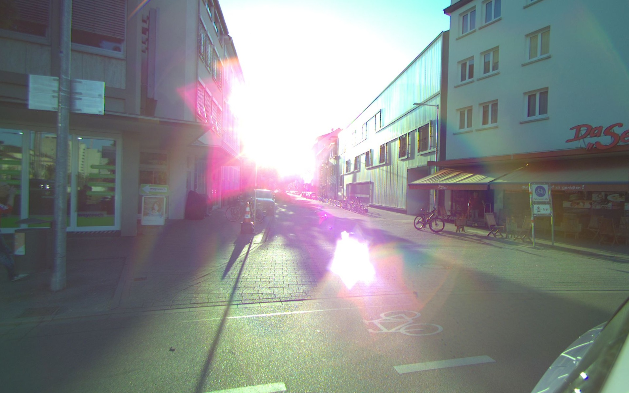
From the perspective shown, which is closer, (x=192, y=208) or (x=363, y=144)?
(x=192, y=208)

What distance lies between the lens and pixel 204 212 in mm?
15171

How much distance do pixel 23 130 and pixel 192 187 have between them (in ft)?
26.2

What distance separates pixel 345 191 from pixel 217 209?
3280 centimetres

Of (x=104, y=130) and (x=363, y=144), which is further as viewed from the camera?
(x=363, y=144)

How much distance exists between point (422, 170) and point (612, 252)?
58.0 ft

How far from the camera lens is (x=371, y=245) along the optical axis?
10.1m

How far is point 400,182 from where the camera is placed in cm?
2811

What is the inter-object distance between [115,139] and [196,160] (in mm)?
7433

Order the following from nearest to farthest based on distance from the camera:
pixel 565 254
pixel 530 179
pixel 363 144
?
pixel 565 254 → pixel 530 179 → pixel 363 144

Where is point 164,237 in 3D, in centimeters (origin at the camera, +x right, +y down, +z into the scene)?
(-433, 128, 966)

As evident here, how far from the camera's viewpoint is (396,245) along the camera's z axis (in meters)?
10.4

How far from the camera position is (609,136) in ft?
43.9

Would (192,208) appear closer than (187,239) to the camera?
No

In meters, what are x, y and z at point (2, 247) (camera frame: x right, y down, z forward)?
(-4.95, 0.85, 5.22)

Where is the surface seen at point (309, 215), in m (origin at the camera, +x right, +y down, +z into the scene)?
(-0.03, 1.55, 22.70)

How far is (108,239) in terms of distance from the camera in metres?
8.91

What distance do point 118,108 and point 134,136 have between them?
0.90 metres

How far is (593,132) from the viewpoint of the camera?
12457mm

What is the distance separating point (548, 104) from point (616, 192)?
201 inches

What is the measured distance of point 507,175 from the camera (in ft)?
47.4

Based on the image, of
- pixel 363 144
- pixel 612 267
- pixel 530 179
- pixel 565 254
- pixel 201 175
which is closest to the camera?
pixel 612 267

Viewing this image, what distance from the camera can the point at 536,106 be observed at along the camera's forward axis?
53.1 ft
